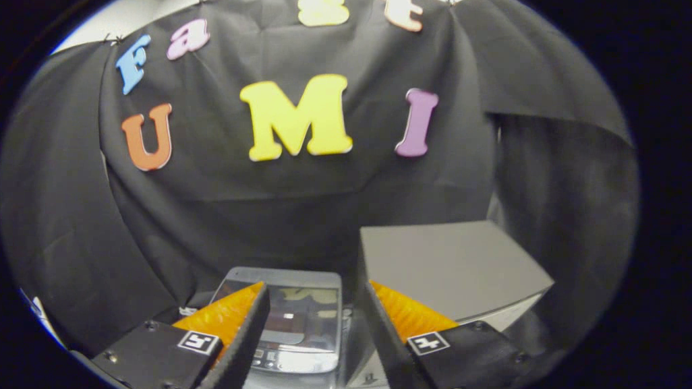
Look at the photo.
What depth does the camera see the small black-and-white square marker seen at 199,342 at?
52 mm.

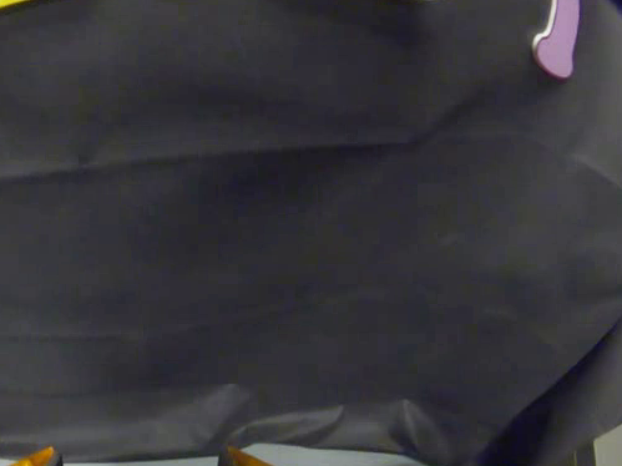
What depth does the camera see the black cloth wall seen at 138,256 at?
389 mm.

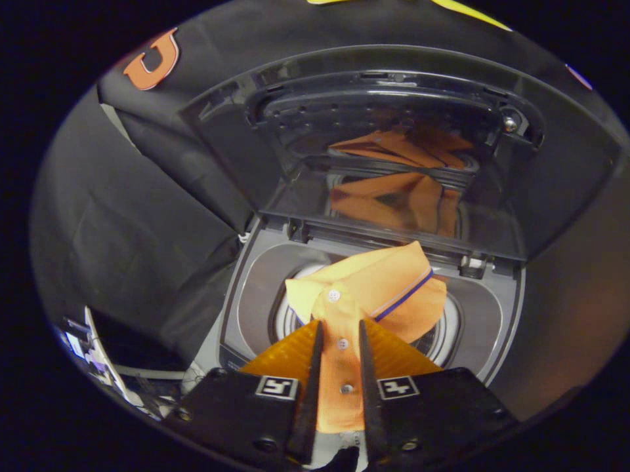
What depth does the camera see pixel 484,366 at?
126 mm.

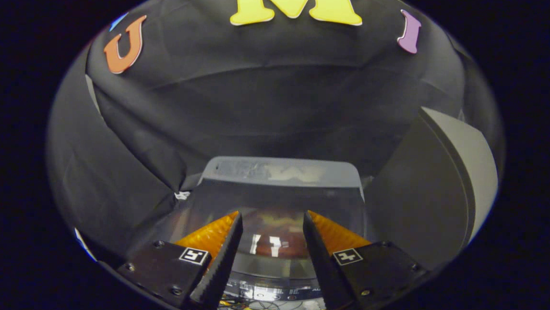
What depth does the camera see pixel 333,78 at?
416 mm.

